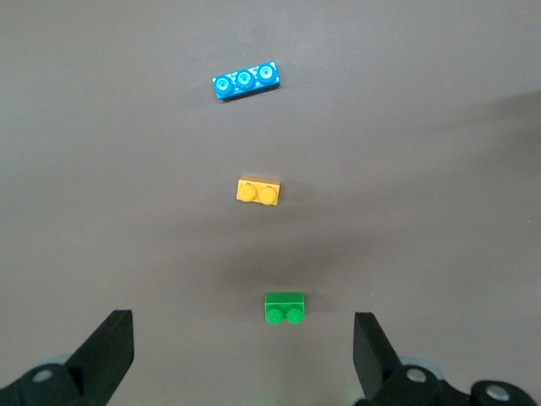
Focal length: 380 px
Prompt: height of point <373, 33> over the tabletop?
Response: It's 0.000 metres up.

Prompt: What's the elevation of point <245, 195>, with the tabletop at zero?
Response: Its height is 0.043 metres.

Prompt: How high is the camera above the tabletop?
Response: The camera is at 0.591 metres.

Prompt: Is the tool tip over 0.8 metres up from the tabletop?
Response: no

